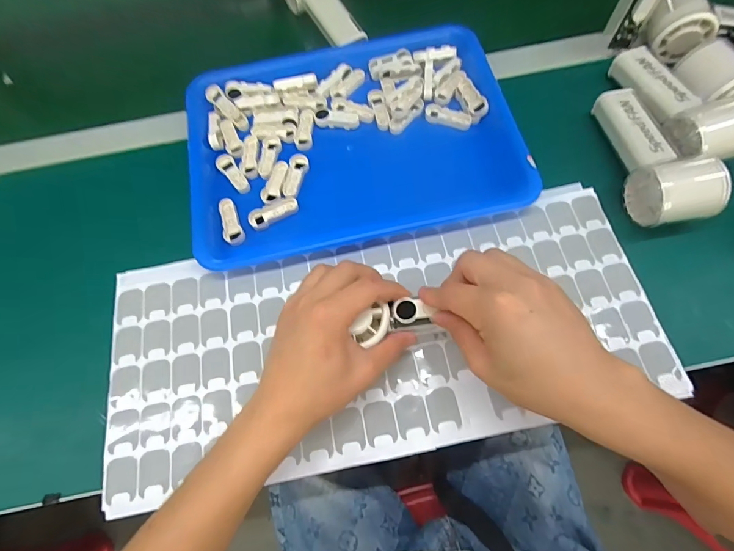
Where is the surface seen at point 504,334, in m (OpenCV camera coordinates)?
(0.079, 0.034, 0.226)

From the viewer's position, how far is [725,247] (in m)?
0.370

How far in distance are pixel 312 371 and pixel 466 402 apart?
14.4cm

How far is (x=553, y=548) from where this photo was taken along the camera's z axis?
402 mm

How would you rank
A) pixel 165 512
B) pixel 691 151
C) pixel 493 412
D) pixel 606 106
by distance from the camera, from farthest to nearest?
pixel 606 106, pixel 691 151, pixel 493 412, pixel 165 512

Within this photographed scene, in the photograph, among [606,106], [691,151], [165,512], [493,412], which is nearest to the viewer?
[165,512]

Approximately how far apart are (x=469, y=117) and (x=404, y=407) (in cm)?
31.0

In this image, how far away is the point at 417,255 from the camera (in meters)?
0.374

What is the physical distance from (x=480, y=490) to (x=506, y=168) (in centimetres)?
36.5

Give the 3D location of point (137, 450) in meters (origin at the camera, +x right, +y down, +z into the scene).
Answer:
(-0.189, 0.144, 0.324)

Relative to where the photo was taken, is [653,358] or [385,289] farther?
[653,358]

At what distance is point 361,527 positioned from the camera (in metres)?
0.437

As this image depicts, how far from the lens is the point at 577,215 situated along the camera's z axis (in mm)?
382

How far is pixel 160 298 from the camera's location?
37.2 centimetres

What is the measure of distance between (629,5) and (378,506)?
0.621m

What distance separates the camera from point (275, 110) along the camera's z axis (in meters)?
0.444

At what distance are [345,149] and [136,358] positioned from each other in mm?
291

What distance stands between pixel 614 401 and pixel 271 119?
1.350 ft

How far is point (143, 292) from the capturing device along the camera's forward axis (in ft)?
1.230

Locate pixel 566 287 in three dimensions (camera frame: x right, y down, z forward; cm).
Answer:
(18.1, 1.1, 35.6)

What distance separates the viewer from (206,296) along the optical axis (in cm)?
37.1

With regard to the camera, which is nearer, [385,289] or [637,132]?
[385,289]
